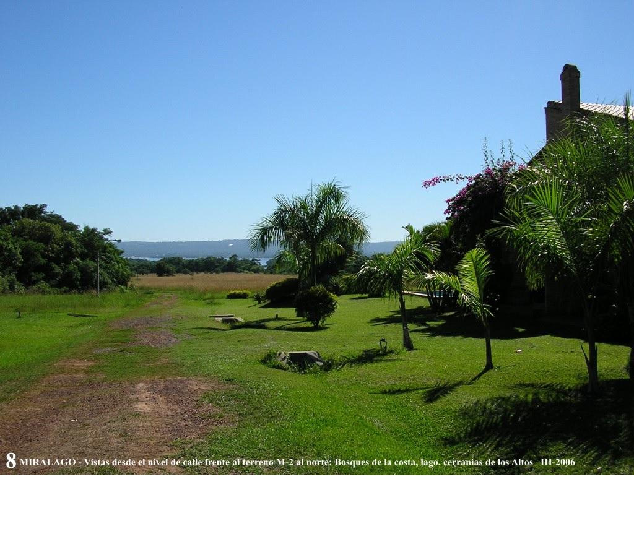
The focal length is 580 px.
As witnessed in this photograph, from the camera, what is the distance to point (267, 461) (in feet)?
17.2

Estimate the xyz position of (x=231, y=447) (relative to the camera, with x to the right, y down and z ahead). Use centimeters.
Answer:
(-81, 158, 548)

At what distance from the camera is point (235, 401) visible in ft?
23.5

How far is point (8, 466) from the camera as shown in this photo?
17.0ft

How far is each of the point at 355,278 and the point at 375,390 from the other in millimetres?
3506

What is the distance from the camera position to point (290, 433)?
5.86 meters

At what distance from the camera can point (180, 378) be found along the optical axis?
870 cm

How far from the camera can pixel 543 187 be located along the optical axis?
7156 mm

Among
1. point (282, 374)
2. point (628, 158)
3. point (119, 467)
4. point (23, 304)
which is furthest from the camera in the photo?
point (23, 304)

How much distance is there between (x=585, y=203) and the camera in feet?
22.4

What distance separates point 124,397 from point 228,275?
1184 inches

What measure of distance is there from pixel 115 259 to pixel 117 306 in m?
17.2

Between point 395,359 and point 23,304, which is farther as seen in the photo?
point 23,304

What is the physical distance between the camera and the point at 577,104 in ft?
54.3

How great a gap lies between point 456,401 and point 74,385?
211 inches

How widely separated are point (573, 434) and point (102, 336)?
1253 centimetres

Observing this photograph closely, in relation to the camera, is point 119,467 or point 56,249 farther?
point 56,249

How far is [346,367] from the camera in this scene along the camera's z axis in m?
9.75

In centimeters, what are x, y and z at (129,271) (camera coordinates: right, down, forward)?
(-1465, -68, 4528)

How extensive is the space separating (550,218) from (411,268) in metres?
4.67

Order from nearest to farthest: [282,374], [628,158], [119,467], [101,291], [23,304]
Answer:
[119,467]
[628,158]
[282,374]
[23,304]
[101,291]

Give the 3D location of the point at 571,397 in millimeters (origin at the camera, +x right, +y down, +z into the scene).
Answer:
(2955, 1368, 6754)
